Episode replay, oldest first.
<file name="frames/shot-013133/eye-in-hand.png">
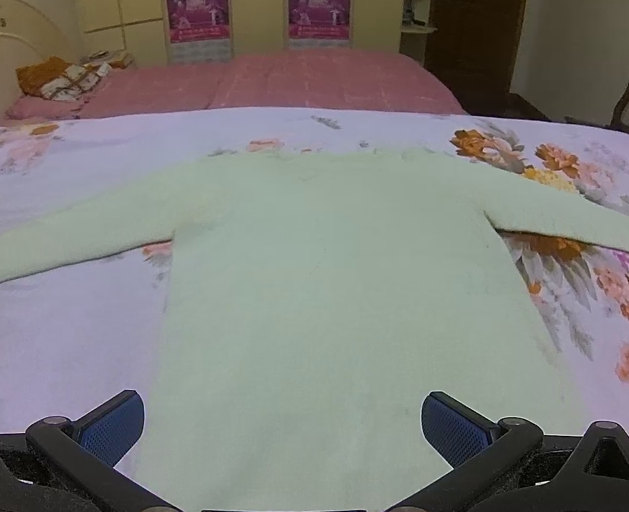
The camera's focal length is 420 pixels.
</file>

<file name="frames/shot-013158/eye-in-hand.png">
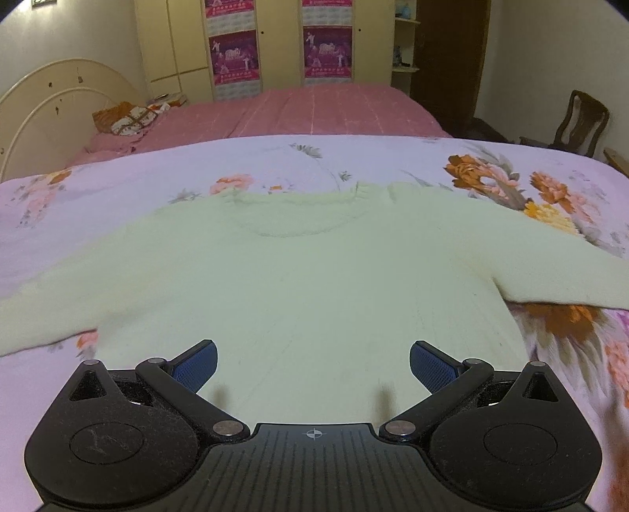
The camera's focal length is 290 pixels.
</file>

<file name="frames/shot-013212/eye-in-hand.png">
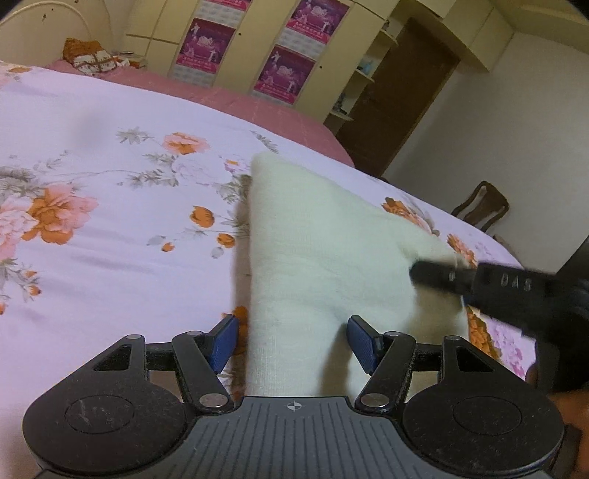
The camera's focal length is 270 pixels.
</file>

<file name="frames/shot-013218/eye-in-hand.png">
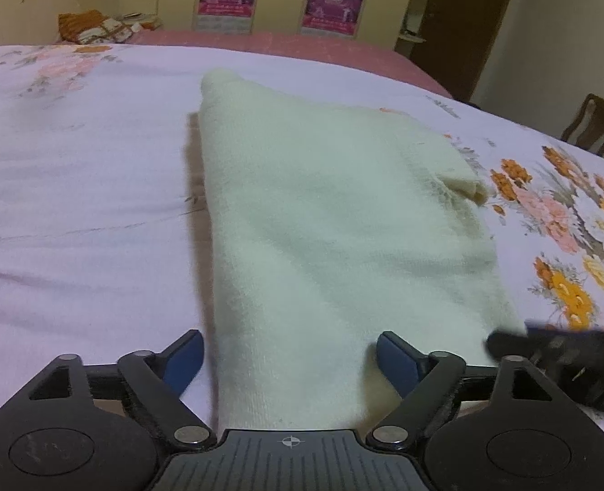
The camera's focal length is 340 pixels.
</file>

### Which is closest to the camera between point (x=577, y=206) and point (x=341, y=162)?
point (x=341, y=162)

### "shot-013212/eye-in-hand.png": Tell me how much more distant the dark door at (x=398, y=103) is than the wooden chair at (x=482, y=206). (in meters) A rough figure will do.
0.7 m

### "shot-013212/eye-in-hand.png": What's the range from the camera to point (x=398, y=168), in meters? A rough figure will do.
3.2 m

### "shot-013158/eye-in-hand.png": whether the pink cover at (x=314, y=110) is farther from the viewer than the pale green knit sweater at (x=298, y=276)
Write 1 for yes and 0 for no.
1

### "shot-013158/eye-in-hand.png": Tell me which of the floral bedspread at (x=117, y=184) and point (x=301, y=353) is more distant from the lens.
the floral bedspread at (x=117, y=184)

